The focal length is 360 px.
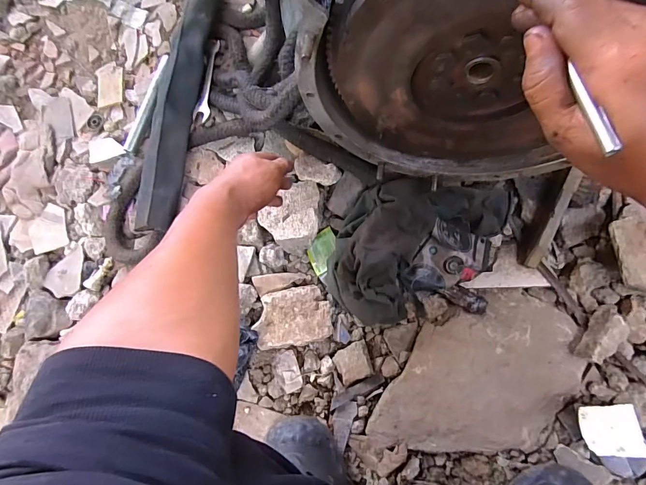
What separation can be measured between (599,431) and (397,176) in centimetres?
44.1

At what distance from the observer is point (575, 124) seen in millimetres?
192

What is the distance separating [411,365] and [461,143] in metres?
0.32

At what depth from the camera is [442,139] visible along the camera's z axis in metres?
0.46

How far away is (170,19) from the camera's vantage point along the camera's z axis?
0.67 meters

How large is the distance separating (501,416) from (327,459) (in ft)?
0.83

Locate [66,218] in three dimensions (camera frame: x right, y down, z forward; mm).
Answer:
(-442, -41, 625)

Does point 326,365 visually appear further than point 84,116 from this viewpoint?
No

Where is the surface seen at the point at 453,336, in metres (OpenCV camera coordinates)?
(0.194, 0.139, 0.541)

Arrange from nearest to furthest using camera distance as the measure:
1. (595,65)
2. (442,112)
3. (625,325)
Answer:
(595,65), (442,112), (625,325)

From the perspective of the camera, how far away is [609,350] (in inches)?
19.64

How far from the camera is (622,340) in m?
0.51

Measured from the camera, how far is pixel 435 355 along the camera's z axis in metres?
0.53

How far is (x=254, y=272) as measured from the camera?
1.908 feet

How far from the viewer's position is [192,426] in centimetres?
15.7

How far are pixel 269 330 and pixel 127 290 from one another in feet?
1.22

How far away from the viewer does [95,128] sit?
651mm

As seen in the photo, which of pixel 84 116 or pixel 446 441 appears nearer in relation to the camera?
pixel 446 441

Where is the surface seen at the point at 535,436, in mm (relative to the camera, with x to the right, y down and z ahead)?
(301, 274, 514)

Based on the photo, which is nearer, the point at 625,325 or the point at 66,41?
the point at 625,325

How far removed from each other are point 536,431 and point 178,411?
54.5 centimetres

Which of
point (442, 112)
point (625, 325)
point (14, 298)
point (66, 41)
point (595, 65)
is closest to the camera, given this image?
point (595, 65)

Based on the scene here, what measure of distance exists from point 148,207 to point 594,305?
27.45 inches
